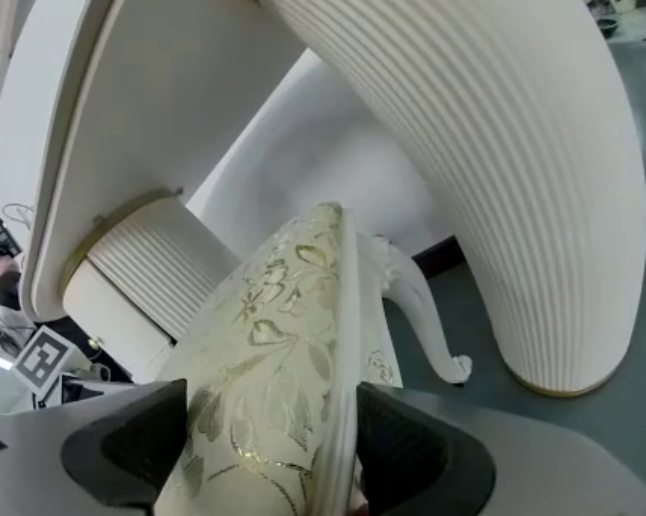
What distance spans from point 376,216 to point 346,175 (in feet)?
0.462

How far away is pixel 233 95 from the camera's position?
0.386m

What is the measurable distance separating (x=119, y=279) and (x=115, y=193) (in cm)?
15.2

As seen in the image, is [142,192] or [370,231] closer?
[142,192]

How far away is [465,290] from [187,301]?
2.222 feet

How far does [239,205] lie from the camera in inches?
28.01

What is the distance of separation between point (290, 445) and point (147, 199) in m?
0.488

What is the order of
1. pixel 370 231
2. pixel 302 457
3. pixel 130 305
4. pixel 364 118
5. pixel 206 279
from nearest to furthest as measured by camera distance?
pixel 302 457 < pixel 130 305 < pixel 206 279 < pixel 364 118 < pixel 370 231

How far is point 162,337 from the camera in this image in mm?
311

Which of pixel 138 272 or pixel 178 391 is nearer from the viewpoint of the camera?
pixel 178 391

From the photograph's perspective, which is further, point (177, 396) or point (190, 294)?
point (190, 294)

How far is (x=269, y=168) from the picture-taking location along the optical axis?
63.4 cm

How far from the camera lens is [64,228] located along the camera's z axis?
20.3cm

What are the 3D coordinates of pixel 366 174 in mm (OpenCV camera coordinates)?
(118, -220, 600)

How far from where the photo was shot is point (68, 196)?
185 mm

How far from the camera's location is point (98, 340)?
0.278 meters

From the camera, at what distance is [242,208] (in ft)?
2.338

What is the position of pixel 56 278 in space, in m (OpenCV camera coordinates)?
(-0.462, 0.030, 0.232)

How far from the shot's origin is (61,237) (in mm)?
204

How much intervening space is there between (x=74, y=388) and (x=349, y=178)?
26.31 inches

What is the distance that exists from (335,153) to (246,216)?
1.139 feet

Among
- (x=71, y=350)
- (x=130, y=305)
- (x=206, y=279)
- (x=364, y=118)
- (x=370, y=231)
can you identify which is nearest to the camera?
(x=71, y=350)

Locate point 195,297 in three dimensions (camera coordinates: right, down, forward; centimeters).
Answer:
(-22.3, 7.1, 35.7)
